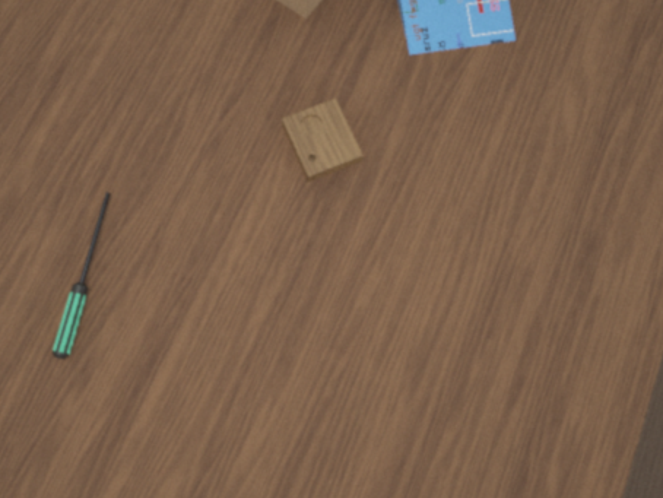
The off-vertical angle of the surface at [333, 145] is 90 deg.
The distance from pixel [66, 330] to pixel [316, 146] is 26cm.
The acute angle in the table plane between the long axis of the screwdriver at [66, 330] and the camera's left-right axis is 80 deg.
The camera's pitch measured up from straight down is 15 deg.
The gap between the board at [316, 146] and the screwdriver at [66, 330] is 16cm.
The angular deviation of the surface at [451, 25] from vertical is 77 deg.
